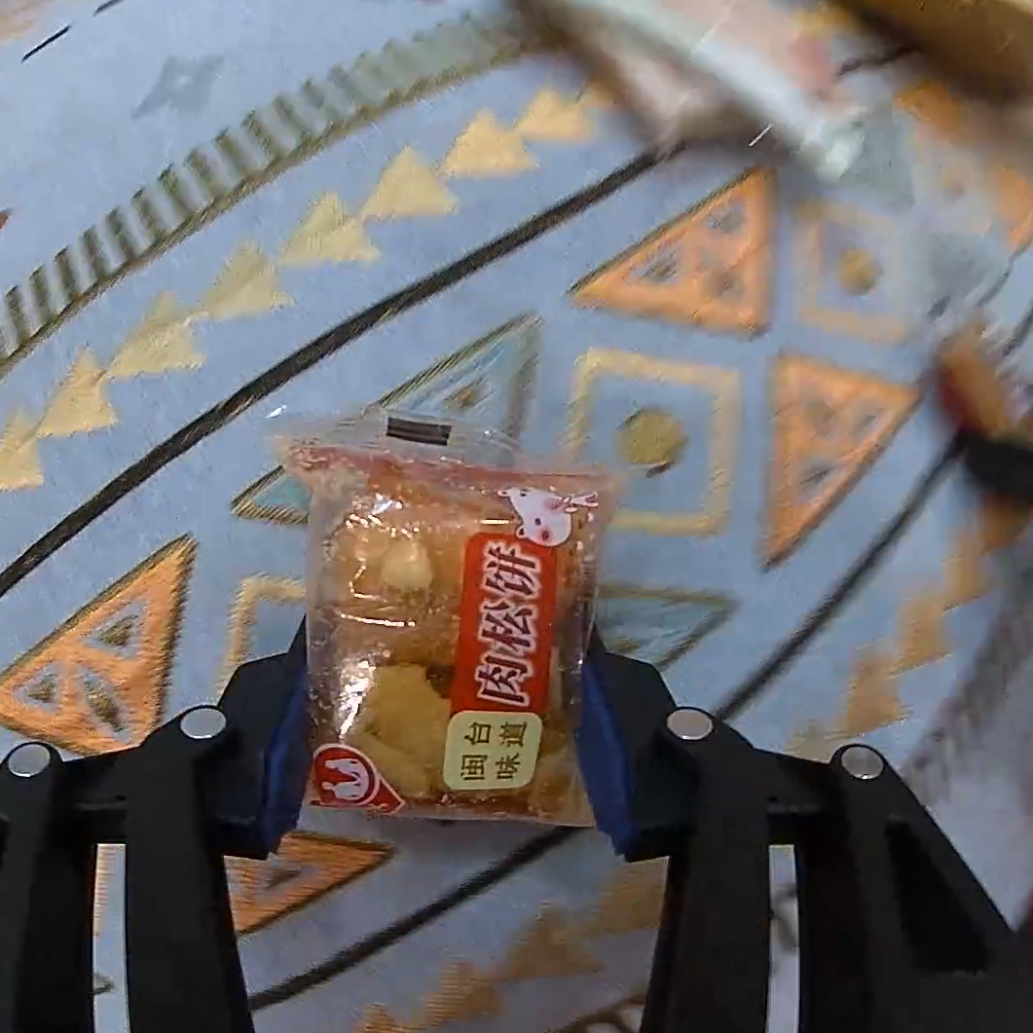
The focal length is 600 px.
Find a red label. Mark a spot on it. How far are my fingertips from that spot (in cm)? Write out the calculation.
Where the fingertips would meet: at (443, 624), depth ≈ 13.1 cm
Red label: at (505, 625), depth ≈ 10.1 cm
Ahead = object depth − fingertip depth = 10.1 − 13.1 = -3.0 cm
Right of the fingertips ≈ 1.1 cm
Down from the fingertips ≈ -0.7 cm
Distance = √(ahead² + right² + down²) = √((-3.0)² + 1.1² + (-0.7)²) = 3.3 cm
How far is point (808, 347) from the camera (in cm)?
15.5
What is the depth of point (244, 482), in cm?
14.5
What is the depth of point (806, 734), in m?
0.125
